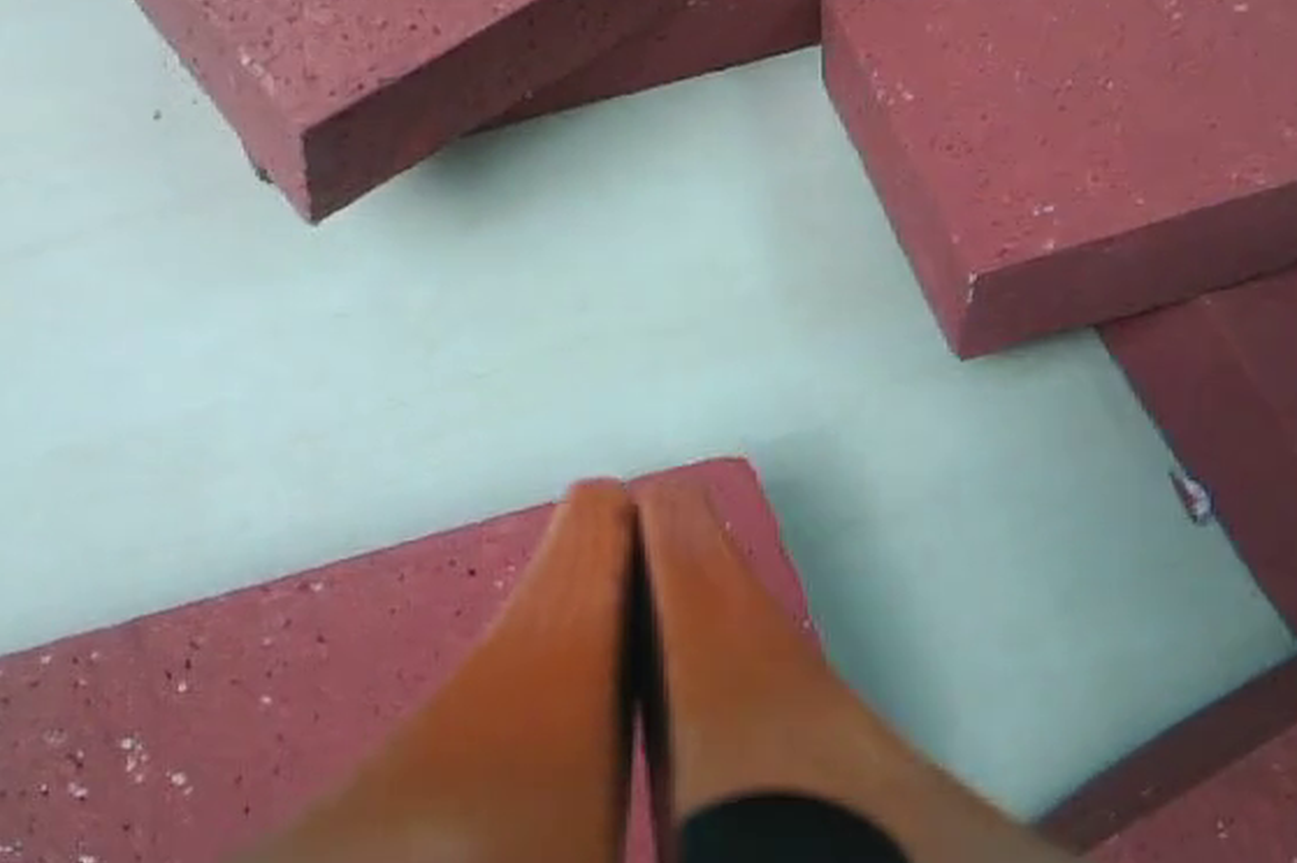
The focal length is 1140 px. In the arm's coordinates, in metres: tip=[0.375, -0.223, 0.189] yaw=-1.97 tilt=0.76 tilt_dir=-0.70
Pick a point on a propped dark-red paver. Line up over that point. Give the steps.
Propped dark-red paver: at (145, 745)
Where the gripper would land: (452, 635)
Offset right in the image ≈ -0.061 m
Offset up in the image ≈ -0.021 m
Image right, in the arm's axes = (cos(yaw), sin(yaw)) = (cos(-1.97), sin(-1.97)) = (-0.389, -0.921)
Image up, in the arm's axes = (-sin(yaw), cos(yaw)) = (0.921, -0.389)
Move = offset right × image right + offset up × image up = -0.061 × (-0.389, -0.921) + (-0.021) × (0.921, -0.389) = (0.004, 0.064) m
Target = tip + move = (0.375, -0.223) + (0.004, 0.064) = (0.379, -0.159) m
Distance to move = √(0.004² + 0.064²) = 0.064 m
Lined up before the move (within 0.02 m)? 0.064 ≥ 0.02, so no
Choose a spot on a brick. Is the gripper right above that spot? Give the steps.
Brick: at (1114, 126)
Where the gripper would land: (452, 635)
Offset right in the image ≈ 0.167 m
Offset up in the image ≈ 0.132 m
Image right, in the arm's axes = (cos(yaw), sin(yaw)) = (cos(-1.97), sin(-1.97)) = (-0.389, -0.921)
Image up, in the arm's axes = (-sin(yaw), cos(yaw)) = (0.921, -0.389)
Move = offset right × image right + offset up × image up = 0.167 × (-0.389, -0.921) + 0.132 × (0.921, -0.389) = (0.057, -0.205) m
Target = tip + move = (0.375, -0.223) + (0.057, -0.205) = (0.432, -0.428) m
Distance to move = √(0.057² + (-0.205)²) = 0.213 m
Lined up (within 0.02 m)? 0.213 ≥ 0.02, so no
